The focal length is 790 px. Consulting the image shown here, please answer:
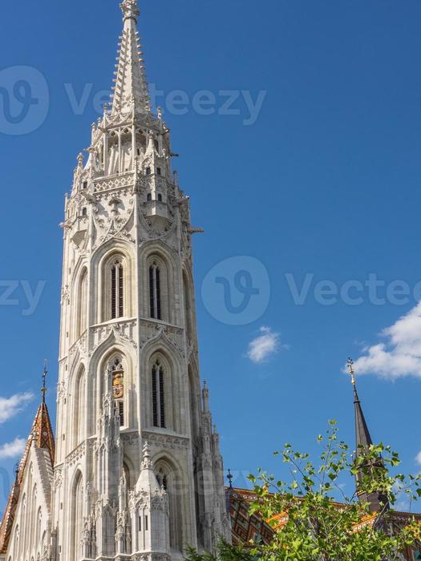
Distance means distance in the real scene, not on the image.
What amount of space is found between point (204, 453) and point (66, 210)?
19.5 m

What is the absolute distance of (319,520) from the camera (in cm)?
1967

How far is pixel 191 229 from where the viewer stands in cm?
5188

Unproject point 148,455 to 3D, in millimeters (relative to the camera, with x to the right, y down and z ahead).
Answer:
(-3111, 8822, 39477)

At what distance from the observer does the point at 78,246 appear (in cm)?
4957

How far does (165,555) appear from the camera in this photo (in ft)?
119

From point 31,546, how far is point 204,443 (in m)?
11.8

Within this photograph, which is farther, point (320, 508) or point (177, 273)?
point (177, 273)

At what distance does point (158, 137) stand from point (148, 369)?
1821cm

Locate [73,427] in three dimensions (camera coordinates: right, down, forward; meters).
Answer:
(-7.55, 8.10, 43.11)

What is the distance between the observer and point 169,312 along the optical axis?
45996mm

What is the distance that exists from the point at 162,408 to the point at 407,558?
2044 centimetres

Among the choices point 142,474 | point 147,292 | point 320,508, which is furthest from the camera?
point 147,292

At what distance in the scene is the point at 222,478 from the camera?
4196cm

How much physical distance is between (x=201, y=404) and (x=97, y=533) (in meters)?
10.3

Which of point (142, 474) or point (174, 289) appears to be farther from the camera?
point (174, 289)

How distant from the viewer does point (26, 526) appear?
152 ft

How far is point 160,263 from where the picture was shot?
47.6 meters

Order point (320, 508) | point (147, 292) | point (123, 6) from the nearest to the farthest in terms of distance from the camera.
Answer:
point (320, 508) → point (147, 292) → point (123, 6)

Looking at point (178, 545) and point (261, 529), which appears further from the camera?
point (261, 529)

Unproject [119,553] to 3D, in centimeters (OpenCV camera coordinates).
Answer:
(-420, 1264, 3616)

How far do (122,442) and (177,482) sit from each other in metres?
3.62

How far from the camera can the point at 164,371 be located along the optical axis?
145ft
